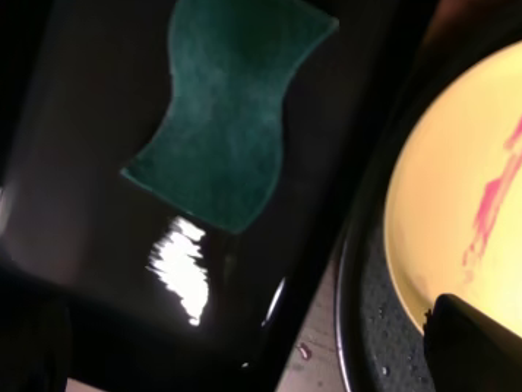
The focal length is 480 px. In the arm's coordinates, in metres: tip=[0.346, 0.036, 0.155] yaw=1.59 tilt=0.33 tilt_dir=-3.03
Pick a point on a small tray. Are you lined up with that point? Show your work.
Small tray: at (42, 179)
Going straight down, the gripper lands at: (257, 179)
Offset right in the image ~ -0.121 m
Offset up in the image ~ -0.006 m
Image right, in the arm's axes = (cos(yaw), sin(yaw)) = (cos(1.59), sin(1.59)) = (-0.019, 1.000)
Image up, in the arm's axes = (-sin(yaw), cos(yaw)) = (-1.000, -0.019)
Move = offset right * image right + offset up * image up = -0.121 * (-0.019, 1.000) + (-0.006) * (-1.000, -0.019) = (0.008, -0.121) m
Goal = tip + move = (0.346, 0.036) + (0.008, -0.121) = (0.354, -0.085) m
Distance to move = sqrt(0.008**2 + (-0.121)**2) = 0.121 m
Lined up (within 0.02 m)? 0.121 >= 0.02, so no
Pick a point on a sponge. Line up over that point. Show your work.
Sponge: at (232, 91)
Going straight down, the gripper lands at: (257, 179)
Offset right in the image ~ -0.012 m
Offset up in the image ~ 0.044 m
Image right, in the arm's axes = (cos(yaw), sin(yaw)) = (cos(1.59), sin(1.59)) = (-0.019, 1.000)
Image up, in the arm's axes = (-sin(yaw), cos(yaw)) = (-1.000, -0.019)
Move = offset right * image right + offset up * image up = -0.012 * (-0.019, 1.000) + 0.044 * (-1.000, -0.019) = (-0.044, -0.013) m
Goal = tip + move = (0.346, 0.036) + (-0.044, -0.013) = (0.302, 0.023) m
Distance to move = sqrt((-0.044)**2 + (-0.013)**2) = 0.046 m
Lined up to begin with (within 0.02 m)? 0.046 >= 0.02, so no
